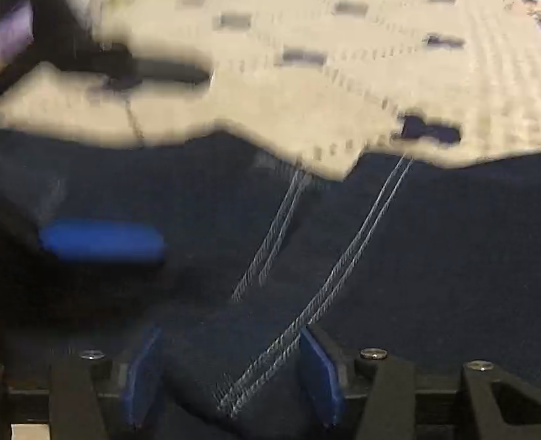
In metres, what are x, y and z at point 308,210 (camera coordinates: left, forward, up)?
(-0.020, 0.259, 0.005)

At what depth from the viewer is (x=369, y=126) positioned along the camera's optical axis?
0.386 m

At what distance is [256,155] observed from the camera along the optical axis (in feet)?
0.991

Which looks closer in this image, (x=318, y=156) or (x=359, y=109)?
(x=318, y=156)

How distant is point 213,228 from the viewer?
10.11 inches

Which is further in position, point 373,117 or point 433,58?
point 433,58

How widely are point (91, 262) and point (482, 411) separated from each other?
0.186 m

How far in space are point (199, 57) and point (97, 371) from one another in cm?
51.5

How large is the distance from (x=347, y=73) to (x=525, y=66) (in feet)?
0.748

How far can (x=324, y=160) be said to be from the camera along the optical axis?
1.134ft

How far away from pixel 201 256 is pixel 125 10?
2.493 ft

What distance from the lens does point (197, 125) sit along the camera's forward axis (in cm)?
39.7

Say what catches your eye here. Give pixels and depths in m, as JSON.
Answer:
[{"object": "cream blanket", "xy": [368, 53], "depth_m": 0.544}]

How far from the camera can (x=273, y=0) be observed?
31.23 inches

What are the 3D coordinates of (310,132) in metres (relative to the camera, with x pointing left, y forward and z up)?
(-0.032, 0.380, 0.068)

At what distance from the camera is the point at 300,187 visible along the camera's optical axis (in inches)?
10.97

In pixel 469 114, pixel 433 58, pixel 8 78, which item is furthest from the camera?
pixel 433 58

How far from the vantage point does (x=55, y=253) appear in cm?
20.7
